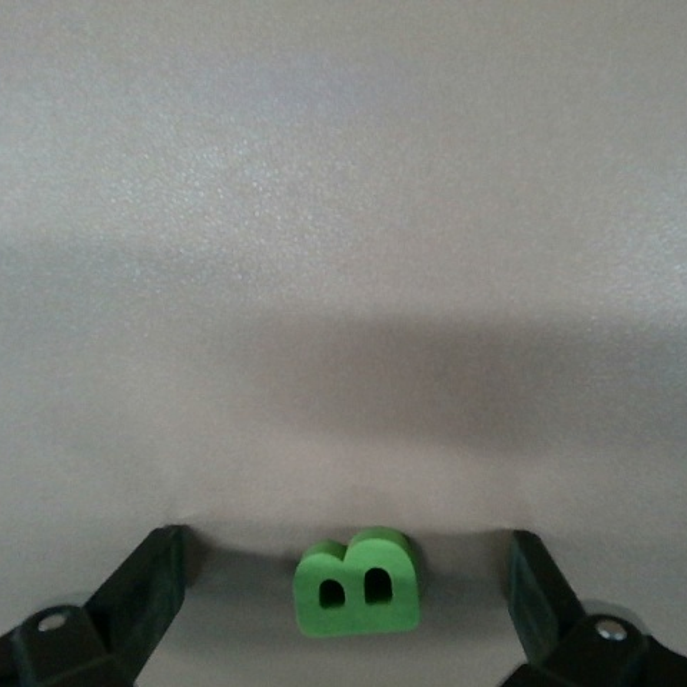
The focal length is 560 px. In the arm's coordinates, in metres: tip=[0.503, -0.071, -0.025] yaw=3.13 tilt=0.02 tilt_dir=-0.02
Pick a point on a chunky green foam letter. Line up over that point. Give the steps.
Chunky green foam letter: at (355, 587)
Where the gripper would land: (346, 559)
Error right in the picture ≈ 0.005 m
Error up in the picture ≈ 0.005 m (as if seen from straight overhead; perspective puts the point's pixel below the landing spot)
Picture right, in the arm's axes = (cos(yaw), sin(yaw)) = (cos(3.13), sin(3.13)) = (-1.000, 0.012)
Picture up, in the arm's axes = (-sin(yaw), cos(yaw)) = (-0.012, -1.000)
Move = error right × picture right + error up × picture up = 0.005 × (-1.000, 0.012) + 0.005 × (-0.012, -1.000) = (-0.005, -0.005) m
Target = tip + move = (0.503, -0.071) + (-0.005, -0.005) = (0.498, -0.076) m
Distance to move = √((-0.005)² + (-0.005)²) = 0.007 m
Already lined up (within 0.02 m)? 0.007 < 0.02, so yes
